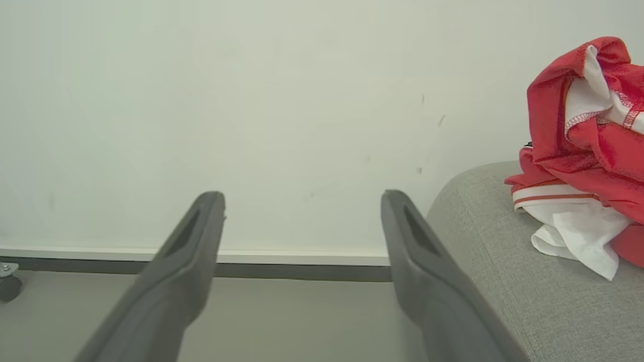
Operator: What's the camera depth reading for the seat @ (607, 356)? Tell me briefly.
Robot: The seat @ (607, 356) lies at roughly 25.4 cm from the camera.
Operator: What's the 3D distance the seat @ (607, 356) to the spot at pixel (232, 57)? Use a full sentence.
Robot: Between the seat @ (607, 356) and the spot at pixel (232, 57), the distance is 61.0 cm.
Operator: Tell me: the spot at pixel (31, 289) or the spot at pixel (25, 336), which is nearer the camera? Use a full sentence.
Robot: In the comparison between the spot at pixel (31, 289) and the spot at pixel (25, 336), the closer to the camera is the spot at pixel (25, 336).
Operator: How far is the spot at pixel (275, 159) from where the picture was taken? Tell me briefly.
Robot: The spot at pixel (275, 159) sits 71.2 cm from the camera.
Operator: what's the real distance the spot at pixel (420, 187) to the spot at pixel (25, 336)
Use a full sentence.
Robot: The distance of the spot at pixel (420, 187) from the spot at pixel (25, 336) is about 80.3 cm.
